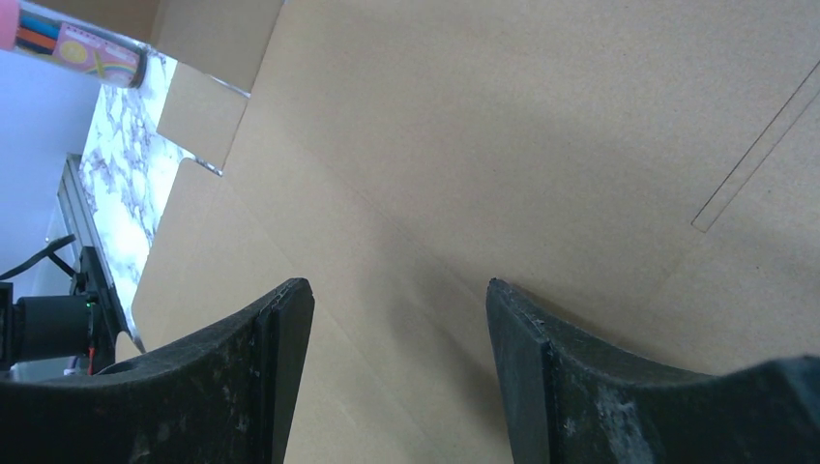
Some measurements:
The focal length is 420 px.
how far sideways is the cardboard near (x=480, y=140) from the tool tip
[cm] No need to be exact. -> 3 centimetres to the right.
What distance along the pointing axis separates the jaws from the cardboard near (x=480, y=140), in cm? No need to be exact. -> 5 centimetres.
